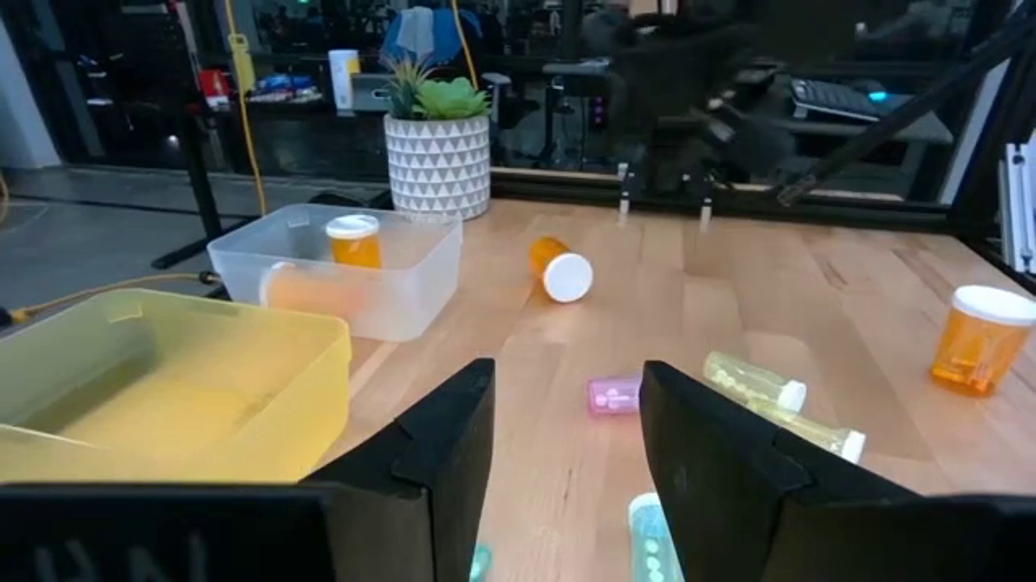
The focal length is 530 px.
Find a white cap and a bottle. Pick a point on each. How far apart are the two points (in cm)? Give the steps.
White cap: at (570, 272), depth ≈ 46.8 cm
Bottle: at (747, 382), depth ≈ 35.8 cm
Offset across the image ≈ 13.7 cm
Depth offset = 46.8 - 35.8 = 11.0 cm
Distance = √(offset across the image² + depth offset²) = √(13.7² + 11.0²) = 17.6 cm
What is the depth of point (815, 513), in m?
0.05
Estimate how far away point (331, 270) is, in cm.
39.6
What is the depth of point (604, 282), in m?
0.52
